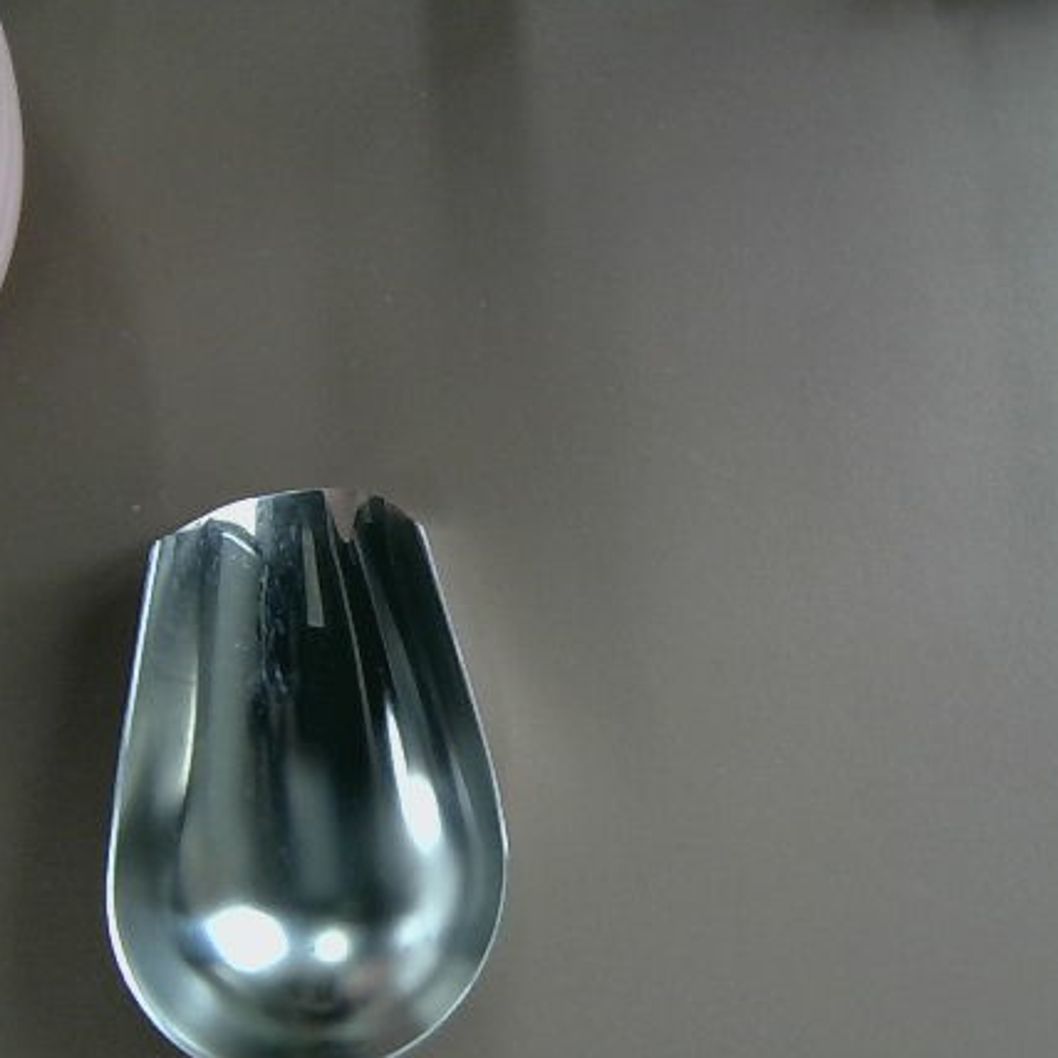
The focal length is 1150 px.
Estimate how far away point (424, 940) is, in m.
0.30
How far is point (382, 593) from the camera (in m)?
0.31
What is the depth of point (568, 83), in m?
0.32
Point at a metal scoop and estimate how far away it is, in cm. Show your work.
Position in the image: (308, 858)
Opposite edges: (116, 812), (503, 853)
Size in the image = √((503 − 116)² + (853 − 812)²) = 389 px
Real size ≈ 9.9 cm
Distance = focal length × real size / size in the image = 1150 × 9.9 / 389 = 29.3 cm
